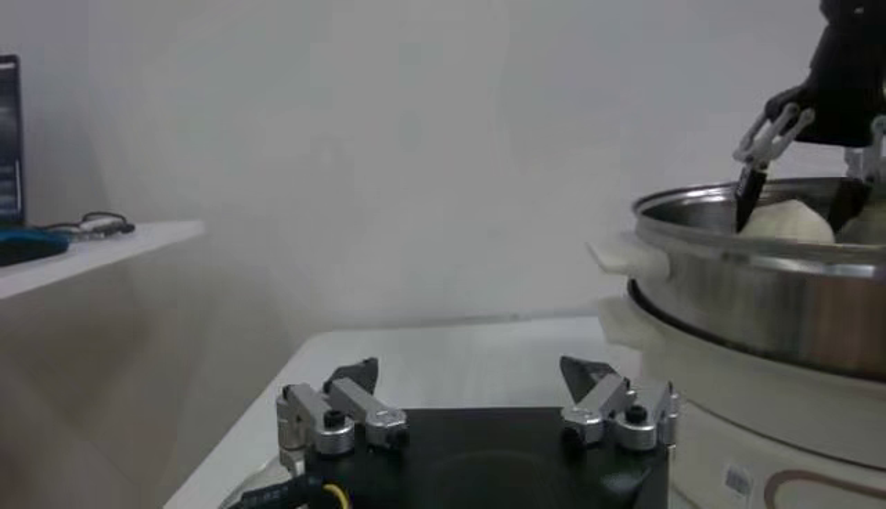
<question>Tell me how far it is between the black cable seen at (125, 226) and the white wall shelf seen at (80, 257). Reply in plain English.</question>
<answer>Just about 15.4 cm.</answer>
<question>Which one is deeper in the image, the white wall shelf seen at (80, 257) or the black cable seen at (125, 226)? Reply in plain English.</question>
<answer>I'd go with the black cable.</answer>
